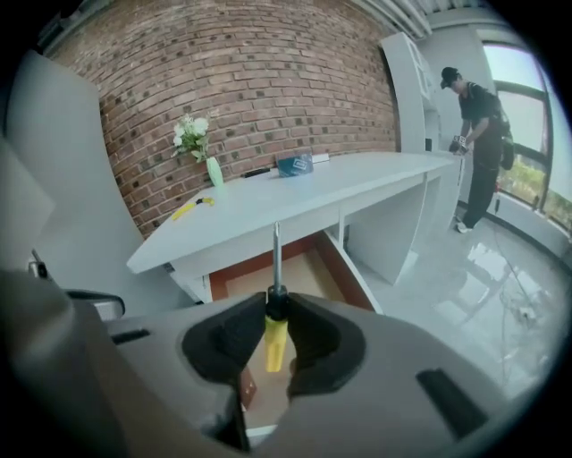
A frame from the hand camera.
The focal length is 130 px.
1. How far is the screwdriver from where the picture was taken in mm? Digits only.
104
